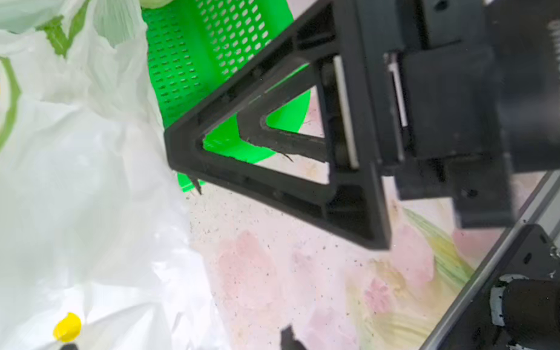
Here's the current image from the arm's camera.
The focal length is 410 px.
(1) What's the depth to point (206, 9)?
A. 14 in
B. 3 in
C. 31 in
D. 7 in
Solution: A. 14 in
(2) Of point (474, 49) and point (387, 346), is the latter farther from the camera?
A. Yes
B. No
Solution: A. Yes
(3) How far is point (342, 225) from me, looking through this camera?
A. 3 in
B. 1 in
C. 9 in
D. 5 in
Solution: D. 5 in
